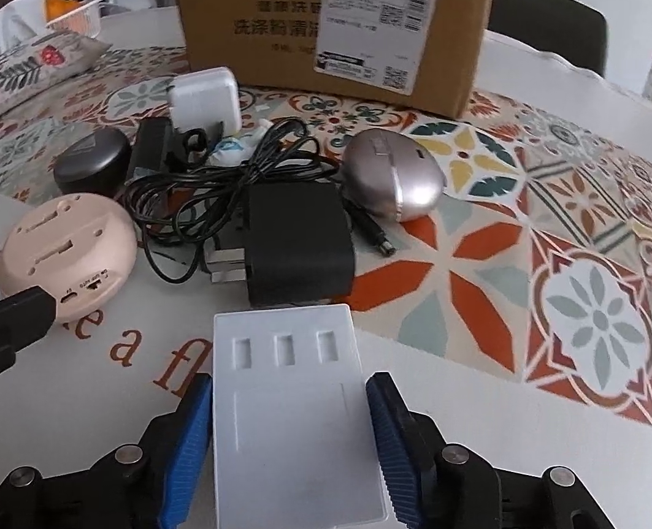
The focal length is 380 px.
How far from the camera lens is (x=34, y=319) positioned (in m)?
0.090

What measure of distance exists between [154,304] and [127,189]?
0.060 m

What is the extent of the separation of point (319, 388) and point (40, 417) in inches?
4.70

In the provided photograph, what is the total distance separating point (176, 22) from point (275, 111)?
0.435 metres

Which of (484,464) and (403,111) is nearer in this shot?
(484,464)

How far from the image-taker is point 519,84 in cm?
34.6

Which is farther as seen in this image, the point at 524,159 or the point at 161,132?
the point at 524,159

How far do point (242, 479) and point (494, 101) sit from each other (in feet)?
1.139

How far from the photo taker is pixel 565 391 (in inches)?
5.17

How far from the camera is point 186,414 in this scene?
0.284ft

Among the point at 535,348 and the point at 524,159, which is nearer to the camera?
the point at 535,348

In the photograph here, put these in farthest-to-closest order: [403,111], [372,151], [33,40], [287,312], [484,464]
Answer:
[33,40] > [403,111] > [372,151] > [287,312] > [484,464]

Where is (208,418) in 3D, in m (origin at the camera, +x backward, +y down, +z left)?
(-0.102, 0.046, 0.034)

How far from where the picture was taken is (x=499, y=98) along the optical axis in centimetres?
30.8

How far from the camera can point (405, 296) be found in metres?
0.160

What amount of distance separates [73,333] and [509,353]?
0.192 meters

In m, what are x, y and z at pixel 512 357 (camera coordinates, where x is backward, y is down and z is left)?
(-0.142, 0.038, -0.079)

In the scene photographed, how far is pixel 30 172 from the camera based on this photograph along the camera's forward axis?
22.7 cm

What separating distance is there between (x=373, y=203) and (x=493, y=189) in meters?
0.092

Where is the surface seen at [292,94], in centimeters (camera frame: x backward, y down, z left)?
(-28.4, -13.8, 2.5)

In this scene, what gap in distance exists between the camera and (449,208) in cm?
19.9

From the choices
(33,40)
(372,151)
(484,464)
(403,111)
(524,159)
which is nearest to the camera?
(484,464)

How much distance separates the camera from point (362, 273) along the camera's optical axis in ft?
0.549
